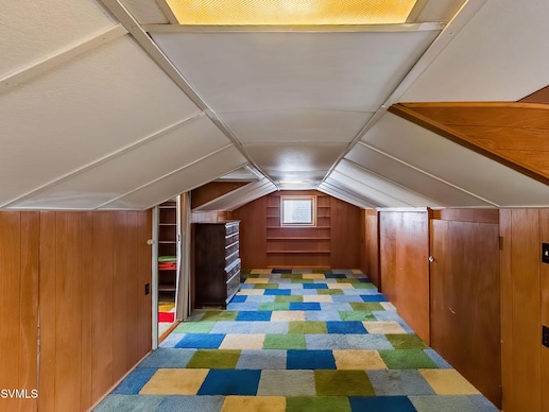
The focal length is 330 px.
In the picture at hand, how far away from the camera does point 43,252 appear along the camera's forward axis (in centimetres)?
210

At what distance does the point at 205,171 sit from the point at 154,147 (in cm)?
109

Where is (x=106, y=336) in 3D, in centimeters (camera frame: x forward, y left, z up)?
(275, 135, -105)

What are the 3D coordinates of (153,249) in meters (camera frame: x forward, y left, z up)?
(3.62, 1.29, -0.46)

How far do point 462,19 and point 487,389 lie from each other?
8.99 feet

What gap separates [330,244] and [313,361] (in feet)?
16.4

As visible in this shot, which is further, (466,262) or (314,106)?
(466,262)

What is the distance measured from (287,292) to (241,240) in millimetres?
2578

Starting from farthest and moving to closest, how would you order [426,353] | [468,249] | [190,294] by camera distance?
[190,294] → [426,353] → [468,249]

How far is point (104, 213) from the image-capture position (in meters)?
2.71

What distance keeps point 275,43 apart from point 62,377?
245 cm

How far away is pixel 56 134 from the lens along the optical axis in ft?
4.14

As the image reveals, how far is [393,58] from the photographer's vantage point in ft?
3.43

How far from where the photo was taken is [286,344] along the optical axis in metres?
3.59

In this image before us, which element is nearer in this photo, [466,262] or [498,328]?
[498,328]

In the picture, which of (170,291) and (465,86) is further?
(170,291)

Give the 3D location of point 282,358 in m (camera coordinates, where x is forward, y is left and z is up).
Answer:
(3.26, -0.09, -1.51)

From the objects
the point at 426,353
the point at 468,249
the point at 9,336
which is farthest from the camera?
the point at 426,353

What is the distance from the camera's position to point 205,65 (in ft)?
3.65

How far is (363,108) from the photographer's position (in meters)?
1.52

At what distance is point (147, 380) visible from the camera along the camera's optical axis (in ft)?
9.58

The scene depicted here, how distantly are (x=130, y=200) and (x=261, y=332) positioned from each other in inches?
87.3

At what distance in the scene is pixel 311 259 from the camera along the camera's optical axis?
811 centimetres
